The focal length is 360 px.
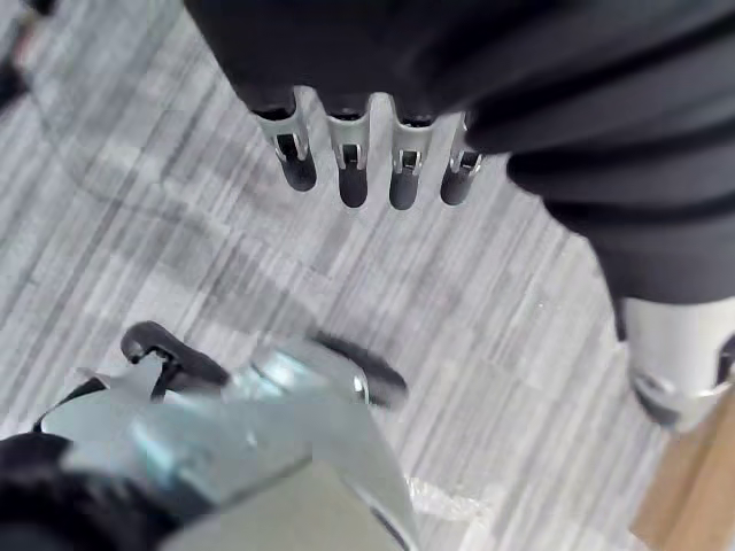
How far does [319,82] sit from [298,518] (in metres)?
0.156

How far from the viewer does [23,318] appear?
0.516 metres

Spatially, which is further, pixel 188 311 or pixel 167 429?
pixel 188 311

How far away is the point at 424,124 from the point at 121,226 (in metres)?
0.554

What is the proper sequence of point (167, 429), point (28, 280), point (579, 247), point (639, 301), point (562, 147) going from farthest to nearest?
point (579, 247), point (28, 280), point (167, 429), point (639, 301), point (562, 147)

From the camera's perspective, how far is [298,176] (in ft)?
0.508

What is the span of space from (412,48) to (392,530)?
0.642 ft

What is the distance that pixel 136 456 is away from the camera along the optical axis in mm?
166

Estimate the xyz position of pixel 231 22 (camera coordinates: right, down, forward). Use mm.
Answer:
(-25, -48, 62)

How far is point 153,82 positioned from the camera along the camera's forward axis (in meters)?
0.502

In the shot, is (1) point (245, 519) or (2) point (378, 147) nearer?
(1) point (245, 519)

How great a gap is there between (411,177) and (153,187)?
50.0 cm

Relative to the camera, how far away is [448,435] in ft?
2.279

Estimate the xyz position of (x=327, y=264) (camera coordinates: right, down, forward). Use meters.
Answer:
(-0.077, -0.052, 0.582)

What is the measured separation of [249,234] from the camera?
21.66 inches

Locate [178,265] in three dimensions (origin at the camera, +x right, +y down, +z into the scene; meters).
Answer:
(-0.296, -0.046, 0.540)

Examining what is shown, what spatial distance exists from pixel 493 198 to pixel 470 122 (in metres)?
0.612

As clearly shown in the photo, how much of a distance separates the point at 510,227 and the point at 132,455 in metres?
0.646

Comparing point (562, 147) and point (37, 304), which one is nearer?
point (562, 147)

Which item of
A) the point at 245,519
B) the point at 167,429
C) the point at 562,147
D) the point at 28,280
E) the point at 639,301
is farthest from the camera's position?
the point at 28,280

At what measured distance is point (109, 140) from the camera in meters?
0.505

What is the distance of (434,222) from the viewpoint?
61.9 cm

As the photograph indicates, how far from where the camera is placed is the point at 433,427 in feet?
2.236
